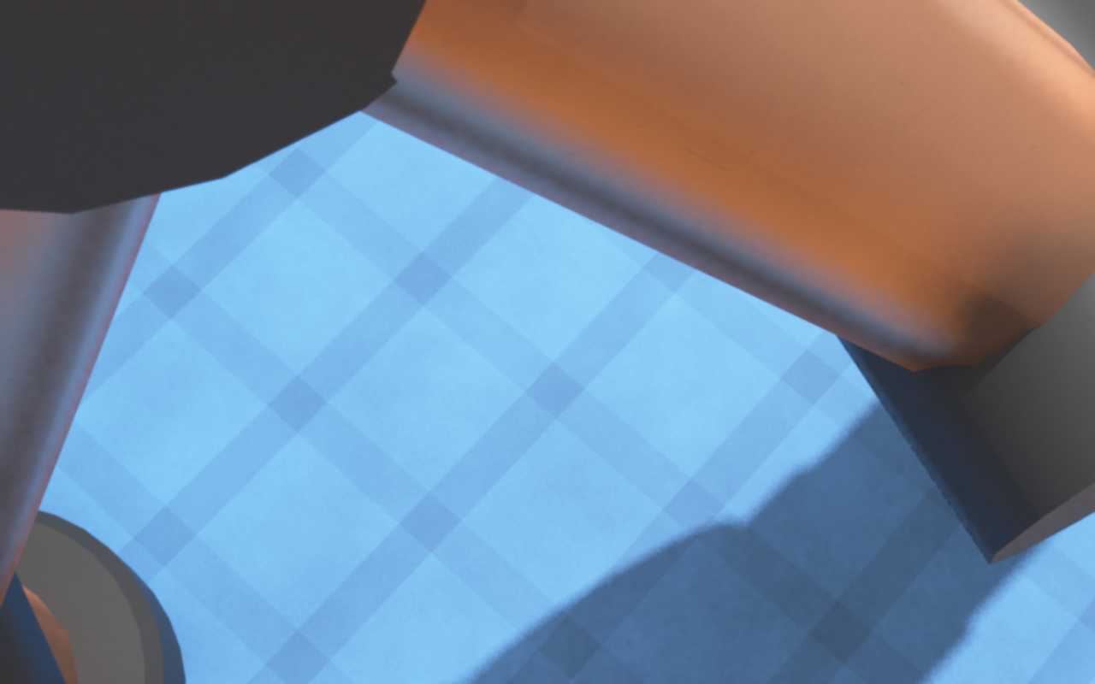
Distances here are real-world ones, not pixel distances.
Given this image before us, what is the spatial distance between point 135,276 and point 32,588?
4.26 inches

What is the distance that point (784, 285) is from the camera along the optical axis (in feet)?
0.76

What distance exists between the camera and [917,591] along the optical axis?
0.45 metres

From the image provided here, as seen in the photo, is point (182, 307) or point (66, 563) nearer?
point (66, 563)

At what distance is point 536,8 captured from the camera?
17.1cm

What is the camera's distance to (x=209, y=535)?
0.46 metres

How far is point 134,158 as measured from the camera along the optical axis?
0.535 feet

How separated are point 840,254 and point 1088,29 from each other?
0.07 metres

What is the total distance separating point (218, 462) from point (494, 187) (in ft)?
0.38

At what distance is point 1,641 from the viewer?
0.32 meters

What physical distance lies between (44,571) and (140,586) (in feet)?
0.08

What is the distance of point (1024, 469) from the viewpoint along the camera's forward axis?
255mm

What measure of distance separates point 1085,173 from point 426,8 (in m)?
0.12

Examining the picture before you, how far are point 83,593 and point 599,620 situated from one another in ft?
0.45

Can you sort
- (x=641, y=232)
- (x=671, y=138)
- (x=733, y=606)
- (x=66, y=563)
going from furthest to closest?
(x=733, y=606) → (x=66, y=563) → (x=641, y=232) → (x=671, y=138)

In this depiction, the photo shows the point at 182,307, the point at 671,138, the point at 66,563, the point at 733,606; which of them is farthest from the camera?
the point at 182,307

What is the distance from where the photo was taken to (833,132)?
0.667 feet

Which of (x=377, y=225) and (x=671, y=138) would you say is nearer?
(x=671, y=138)

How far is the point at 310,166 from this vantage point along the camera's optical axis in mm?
501

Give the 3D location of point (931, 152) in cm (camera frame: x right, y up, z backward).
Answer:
(5.0, 2.5, -21.4)

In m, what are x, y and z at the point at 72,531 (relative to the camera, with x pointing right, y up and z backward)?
(-0.124, -0.050, -0.427)

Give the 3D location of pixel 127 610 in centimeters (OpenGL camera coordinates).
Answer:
(-10.8, -6.9, -41.8)

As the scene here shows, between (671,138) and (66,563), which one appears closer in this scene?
(671,138)
